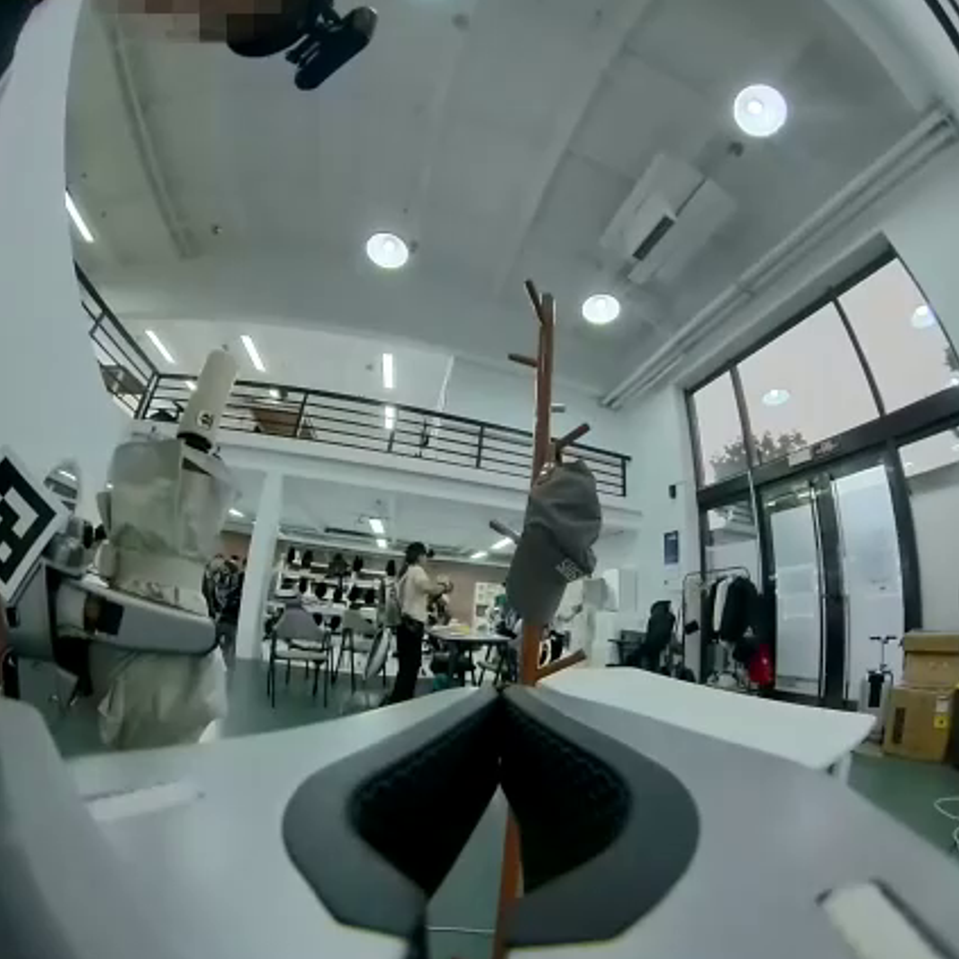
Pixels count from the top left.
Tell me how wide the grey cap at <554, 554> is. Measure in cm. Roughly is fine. That'd be about 11 centimeters.
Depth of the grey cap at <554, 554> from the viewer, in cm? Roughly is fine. It's 51 centimeters away.
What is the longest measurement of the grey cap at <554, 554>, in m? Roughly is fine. About 0.27 meters.
